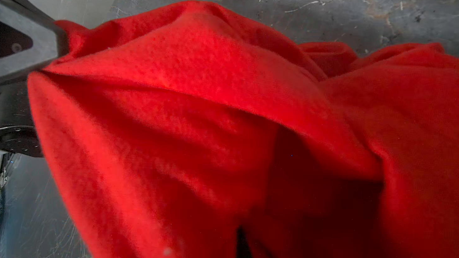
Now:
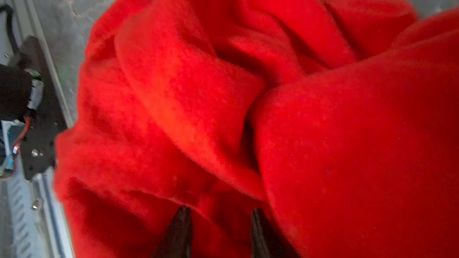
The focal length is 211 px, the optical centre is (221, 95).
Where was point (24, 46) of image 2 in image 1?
hidden
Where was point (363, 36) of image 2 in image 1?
[319, 66]
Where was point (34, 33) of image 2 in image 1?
hidden
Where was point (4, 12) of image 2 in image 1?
hidden
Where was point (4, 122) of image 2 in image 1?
hidden
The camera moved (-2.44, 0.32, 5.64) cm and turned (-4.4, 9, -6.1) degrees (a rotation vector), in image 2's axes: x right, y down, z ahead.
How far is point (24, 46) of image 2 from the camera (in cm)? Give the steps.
Same point in image 1: hidden, so can't triangulate
Depth by eye ≈ 32.0 cm
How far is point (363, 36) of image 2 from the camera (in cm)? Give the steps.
Same point in image 1: (319, 66)
Lens distortion: small
Corrected for the turn = (319, 66) rotated by (4.4, -9, 6.1) degrees = (285, 60)
Parallax in x = 285 - 363 = -78 px
Pixels from centre = 285 - 221 = 64 px
Depth = (focal length · move right - pixels from centre · move ahead) / parallax = (211 · (-2.44) - 64 · 5.64) / (-78) = (-514.84 - 360.96) / (-78) = -875.8 / (-78) = 11.2 cm
